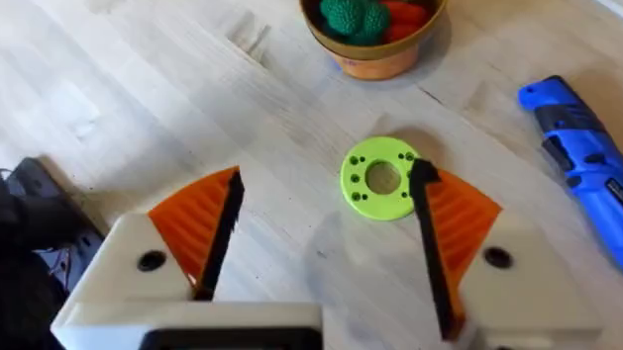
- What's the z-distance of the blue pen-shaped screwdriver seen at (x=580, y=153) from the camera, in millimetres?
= 318
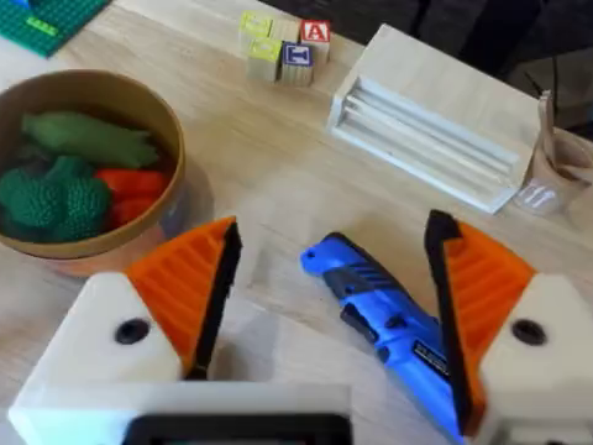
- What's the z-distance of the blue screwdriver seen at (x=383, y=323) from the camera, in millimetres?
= 334
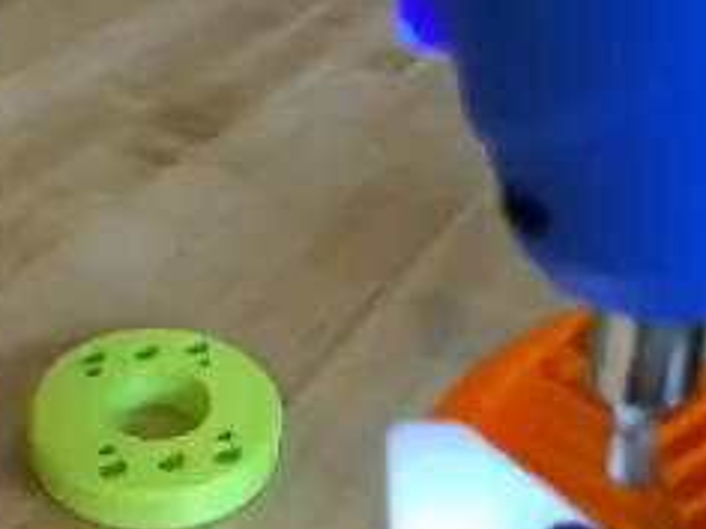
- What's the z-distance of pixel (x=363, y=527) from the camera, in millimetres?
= 372
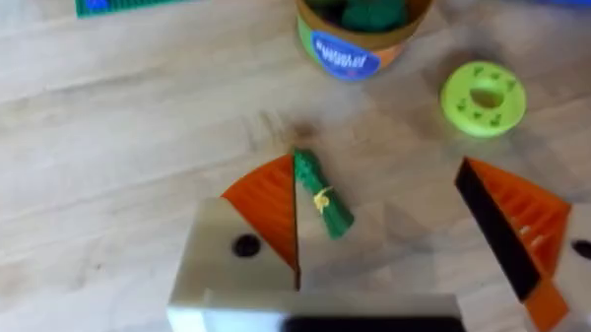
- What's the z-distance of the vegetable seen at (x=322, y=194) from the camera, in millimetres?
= 361
